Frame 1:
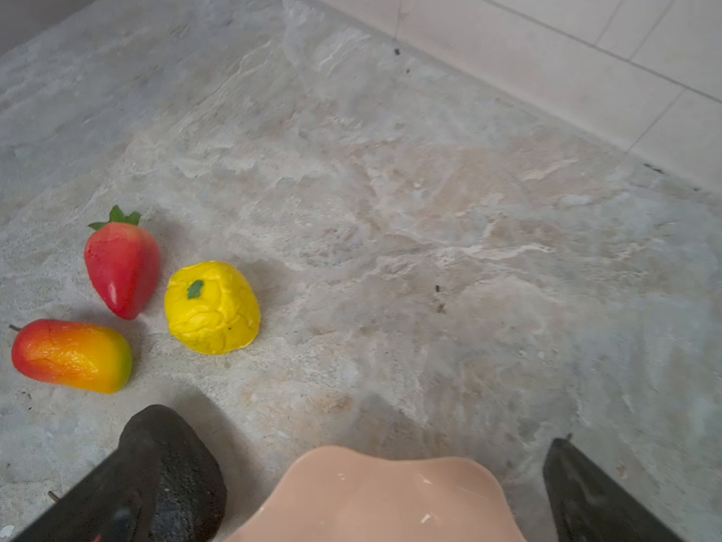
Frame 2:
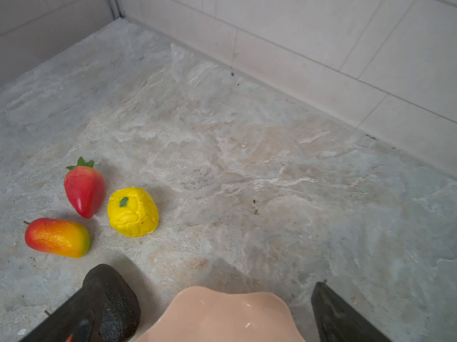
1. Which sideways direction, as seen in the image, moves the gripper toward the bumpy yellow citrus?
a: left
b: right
a
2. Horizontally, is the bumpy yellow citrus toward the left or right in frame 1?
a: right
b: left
b
